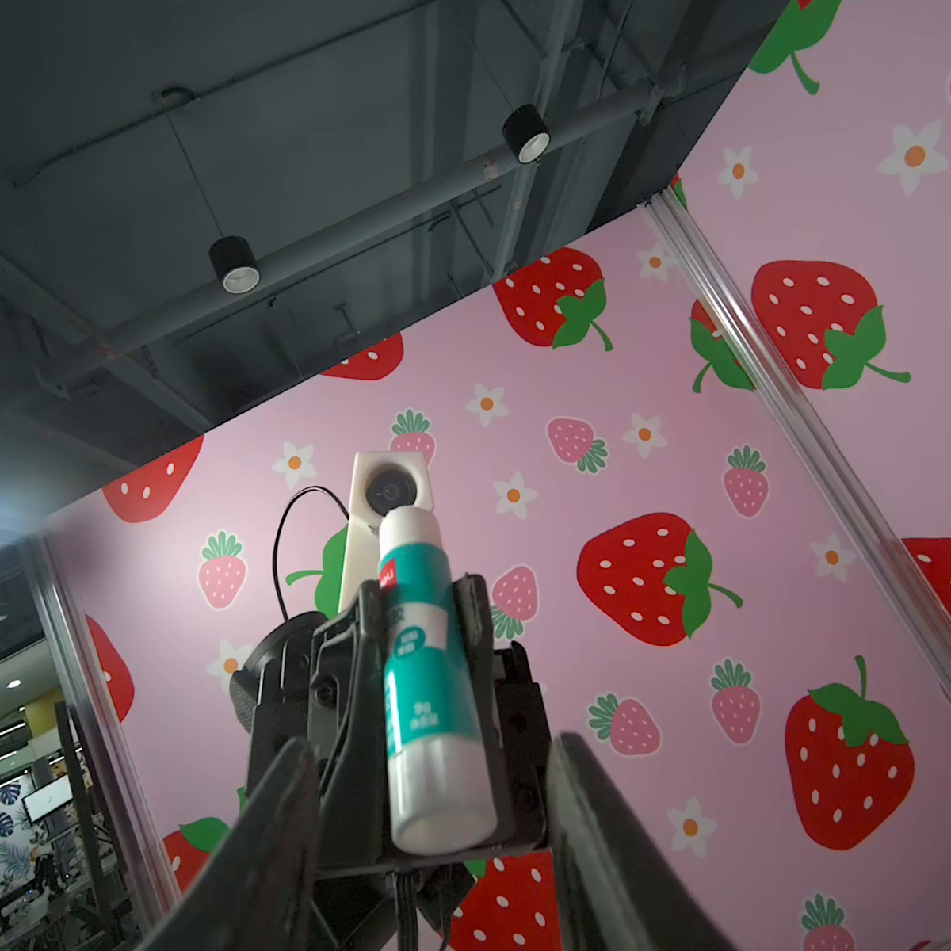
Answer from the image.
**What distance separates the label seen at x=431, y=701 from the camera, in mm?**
107

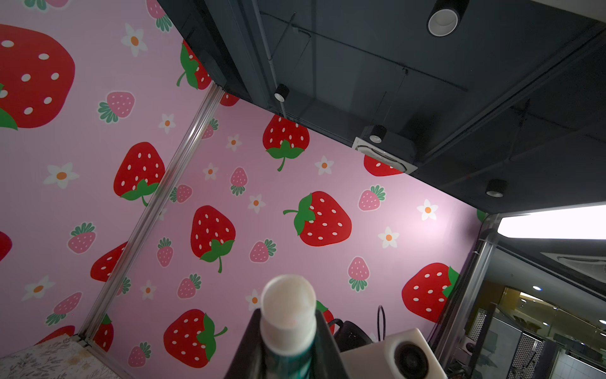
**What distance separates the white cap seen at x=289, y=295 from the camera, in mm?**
68

